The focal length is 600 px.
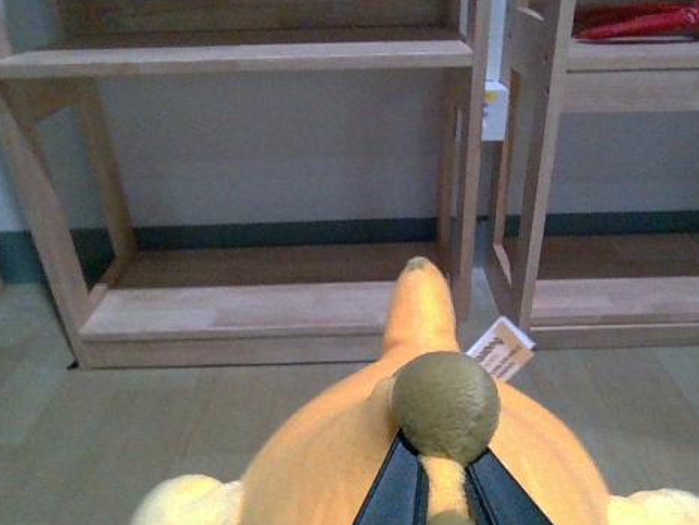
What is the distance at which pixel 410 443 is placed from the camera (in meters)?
0.09

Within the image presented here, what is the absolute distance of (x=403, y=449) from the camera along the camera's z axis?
0.09m

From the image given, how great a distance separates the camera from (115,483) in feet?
2.57

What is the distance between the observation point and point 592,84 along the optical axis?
0.83 metres

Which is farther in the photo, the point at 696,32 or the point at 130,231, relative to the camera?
the point at 130,231

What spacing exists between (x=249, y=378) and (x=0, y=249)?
2.132ft

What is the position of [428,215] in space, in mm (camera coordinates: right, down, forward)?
(177, -104, 1328)

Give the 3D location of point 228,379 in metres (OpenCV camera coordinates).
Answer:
(-0.195, 0.190, 0.960)

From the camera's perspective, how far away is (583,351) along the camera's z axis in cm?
99.4

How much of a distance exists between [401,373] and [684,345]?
3.571 ft

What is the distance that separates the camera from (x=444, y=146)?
3.962ft

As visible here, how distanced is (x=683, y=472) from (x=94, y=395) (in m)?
0.88

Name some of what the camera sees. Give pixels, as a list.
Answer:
- plush toy (307,495)

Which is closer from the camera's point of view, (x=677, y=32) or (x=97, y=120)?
(x=677, y=32)

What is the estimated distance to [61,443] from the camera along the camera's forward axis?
2.789ft

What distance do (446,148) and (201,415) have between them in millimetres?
695

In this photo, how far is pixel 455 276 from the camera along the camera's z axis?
101.5 centimetres

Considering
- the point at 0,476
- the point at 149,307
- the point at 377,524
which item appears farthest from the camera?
the point at 149,307
